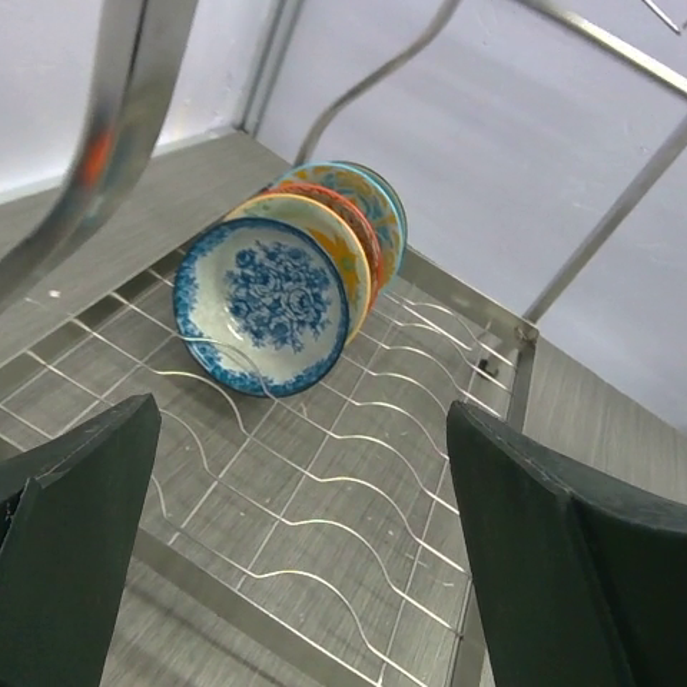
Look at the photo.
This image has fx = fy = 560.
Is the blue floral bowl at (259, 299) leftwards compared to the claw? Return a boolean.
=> true
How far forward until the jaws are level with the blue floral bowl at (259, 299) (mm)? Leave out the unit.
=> 201
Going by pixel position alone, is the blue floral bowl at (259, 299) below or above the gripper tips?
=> above
